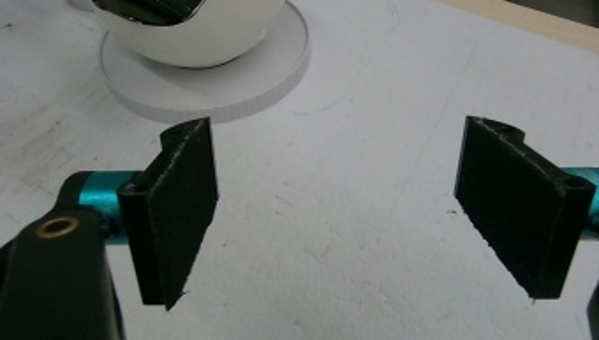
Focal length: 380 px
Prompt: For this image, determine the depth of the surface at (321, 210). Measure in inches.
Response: Approx. 9.0 inches

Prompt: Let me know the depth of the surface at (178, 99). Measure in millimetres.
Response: Approx. 268 millimetres

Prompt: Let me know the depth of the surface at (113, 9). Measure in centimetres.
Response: Approx. 22.7 centimetres

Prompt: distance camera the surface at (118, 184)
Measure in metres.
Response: Approx. 0.084 metres

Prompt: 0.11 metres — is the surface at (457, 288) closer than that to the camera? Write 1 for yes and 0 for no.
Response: 0

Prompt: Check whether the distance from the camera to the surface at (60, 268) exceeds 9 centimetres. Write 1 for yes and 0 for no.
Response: 0

